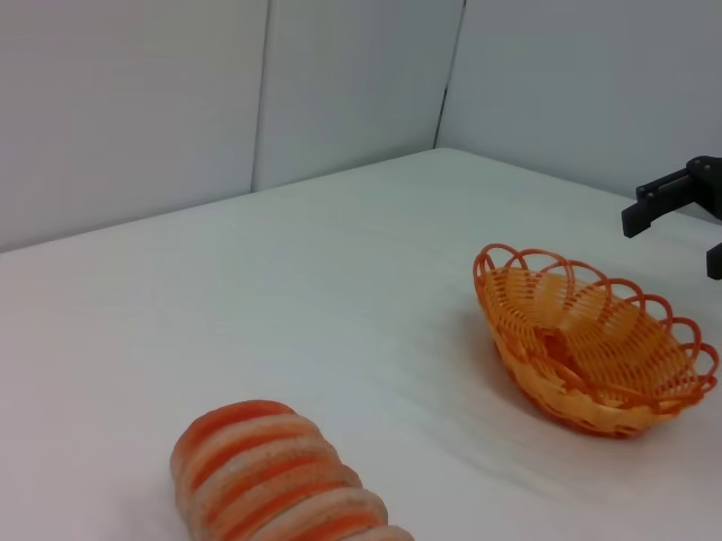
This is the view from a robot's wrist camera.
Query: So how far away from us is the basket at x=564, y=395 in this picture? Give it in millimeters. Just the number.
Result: 344
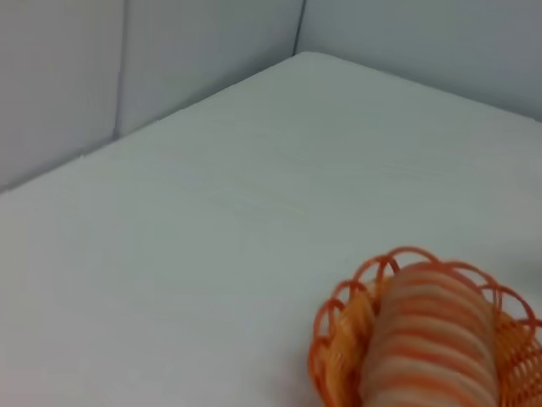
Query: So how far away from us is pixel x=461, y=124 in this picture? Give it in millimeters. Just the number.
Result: 762
